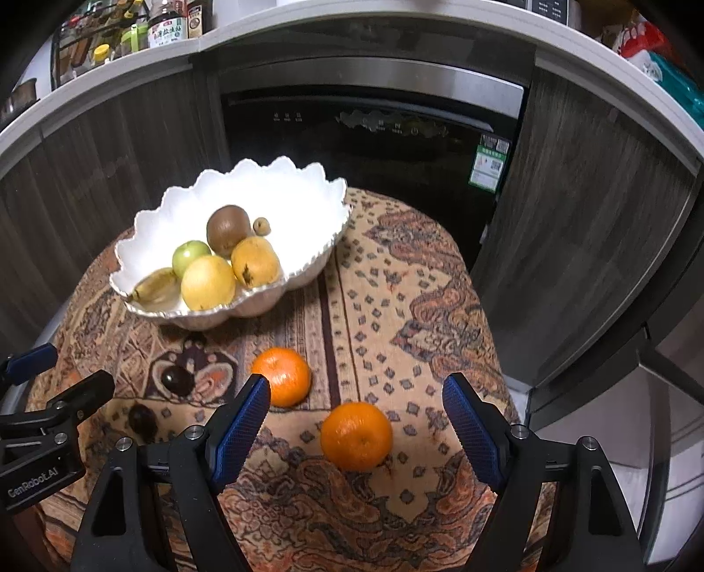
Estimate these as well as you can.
pixel of the dark appliance door:
column 374, row 131
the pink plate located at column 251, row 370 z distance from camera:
not visible
